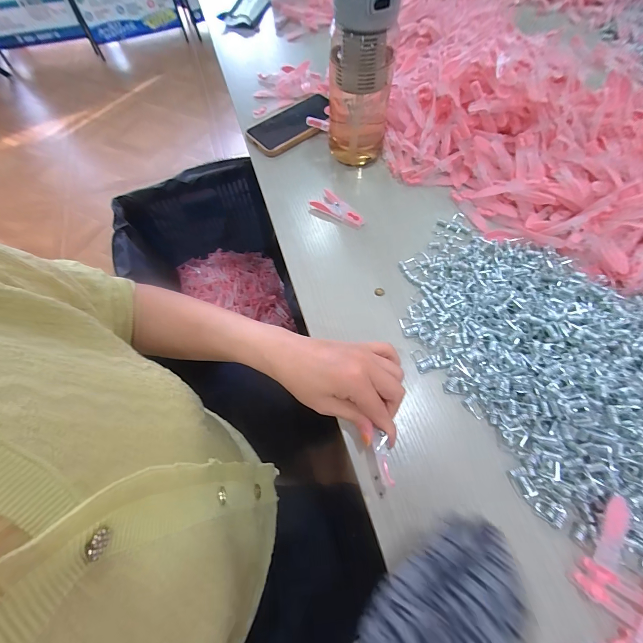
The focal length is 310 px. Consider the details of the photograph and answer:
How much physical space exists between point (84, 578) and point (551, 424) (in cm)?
34.8

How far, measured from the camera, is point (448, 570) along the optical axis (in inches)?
7.38

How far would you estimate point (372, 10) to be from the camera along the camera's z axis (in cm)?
30.2

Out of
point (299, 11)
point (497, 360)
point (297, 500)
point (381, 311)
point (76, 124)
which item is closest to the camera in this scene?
point (497, 360)

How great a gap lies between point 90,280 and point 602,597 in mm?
496

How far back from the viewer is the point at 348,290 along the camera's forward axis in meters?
0.375

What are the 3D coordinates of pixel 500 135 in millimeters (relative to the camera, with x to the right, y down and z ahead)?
(244, -253, 418)

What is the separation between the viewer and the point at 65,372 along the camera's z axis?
187 millimetres

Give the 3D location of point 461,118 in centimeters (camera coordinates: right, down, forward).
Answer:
(19.5, -28.3, 42.8)

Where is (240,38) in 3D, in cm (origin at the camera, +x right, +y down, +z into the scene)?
(-17.8, -62.7, 68.0)

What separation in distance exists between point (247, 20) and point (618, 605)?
105.3cm

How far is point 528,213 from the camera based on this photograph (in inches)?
15.43

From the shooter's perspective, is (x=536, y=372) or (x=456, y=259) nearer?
(x=536, y=372)

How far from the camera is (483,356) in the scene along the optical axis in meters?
0.316

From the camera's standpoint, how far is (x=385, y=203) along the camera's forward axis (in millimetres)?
437

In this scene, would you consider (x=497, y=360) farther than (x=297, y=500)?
No

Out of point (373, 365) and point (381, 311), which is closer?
point (373, 365)

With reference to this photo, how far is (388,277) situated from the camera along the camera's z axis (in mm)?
377

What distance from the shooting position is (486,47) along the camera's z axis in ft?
1.438

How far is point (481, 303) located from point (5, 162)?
2.416 metres

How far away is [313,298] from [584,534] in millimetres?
326

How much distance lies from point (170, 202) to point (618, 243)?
1124mm

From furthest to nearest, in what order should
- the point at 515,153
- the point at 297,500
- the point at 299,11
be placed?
the point at 299,11, the point at 297,500, the point at 515,153
